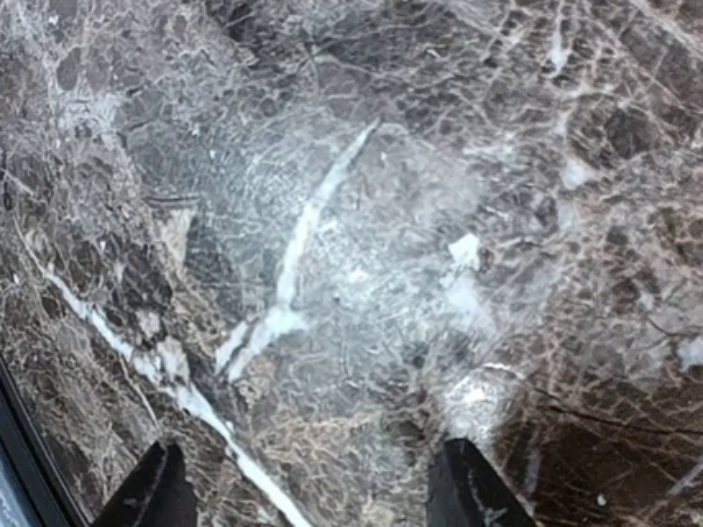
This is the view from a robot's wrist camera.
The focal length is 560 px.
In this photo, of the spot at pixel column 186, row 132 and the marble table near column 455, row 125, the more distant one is the spot at pixel column 186, row 132.
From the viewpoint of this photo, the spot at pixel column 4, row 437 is 22 cm away.
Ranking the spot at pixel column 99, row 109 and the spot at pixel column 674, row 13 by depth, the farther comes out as the spot at pixel column 99, row 109.
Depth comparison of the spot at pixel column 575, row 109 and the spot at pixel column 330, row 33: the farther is the spot at pixel column 330, row 33.
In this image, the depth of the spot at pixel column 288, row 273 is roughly 12 cm.
